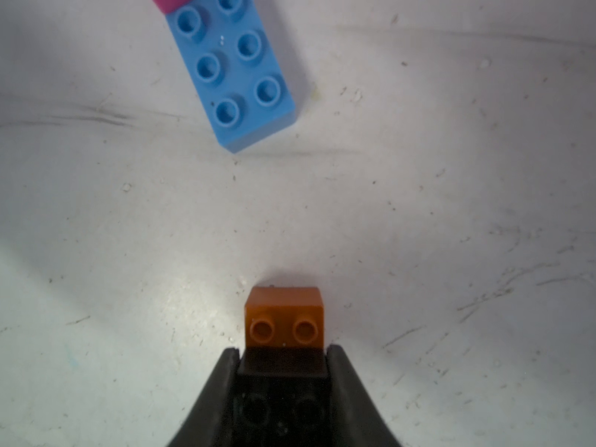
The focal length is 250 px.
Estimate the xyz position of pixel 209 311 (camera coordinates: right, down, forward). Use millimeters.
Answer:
(-42, 39, 118)

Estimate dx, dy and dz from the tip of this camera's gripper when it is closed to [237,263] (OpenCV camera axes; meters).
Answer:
(-0.022, -0.031, 0.019)

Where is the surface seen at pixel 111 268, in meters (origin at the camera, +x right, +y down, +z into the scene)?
(-0.089, 0.020, 0.114)

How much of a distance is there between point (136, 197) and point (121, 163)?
1.6cm

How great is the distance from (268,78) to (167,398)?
14.4 centimetres

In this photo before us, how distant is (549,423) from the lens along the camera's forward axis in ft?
0.42

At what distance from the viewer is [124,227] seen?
112mm

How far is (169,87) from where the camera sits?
105 mm

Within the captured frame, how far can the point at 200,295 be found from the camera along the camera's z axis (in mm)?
117

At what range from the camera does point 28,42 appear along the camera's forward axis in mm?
101

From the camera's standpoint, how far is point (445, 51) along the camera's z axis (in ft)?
0.35

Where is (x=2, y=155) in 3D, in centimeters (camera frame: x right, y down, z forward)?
(-13.8, -2.9, 10.6)

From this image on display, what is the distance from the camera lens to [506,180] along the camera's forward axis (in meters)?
0.12

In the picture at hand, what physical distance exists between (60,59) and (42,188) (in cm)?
5.5

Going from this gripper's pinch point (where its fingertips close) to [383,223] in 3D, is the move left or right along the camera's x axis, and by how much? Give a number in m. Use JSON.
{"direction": "right", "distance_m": 0.044}

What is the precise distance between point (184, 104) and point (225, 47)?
0.03 meters

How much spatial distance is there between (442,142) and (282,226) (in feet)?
0.25

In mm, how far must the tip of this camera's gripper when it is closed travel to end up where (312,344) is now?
14

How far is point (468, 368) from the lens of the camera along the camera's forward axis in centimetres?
12.4

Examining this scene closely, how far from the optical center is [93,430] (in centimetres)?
12.3

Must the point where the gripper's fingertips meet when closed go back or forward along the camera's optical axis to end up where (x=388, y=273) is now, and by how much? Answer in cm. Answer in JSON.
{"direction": "forward", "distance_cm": 2.2}

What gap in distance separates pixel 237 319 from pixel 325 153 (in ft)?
0.27
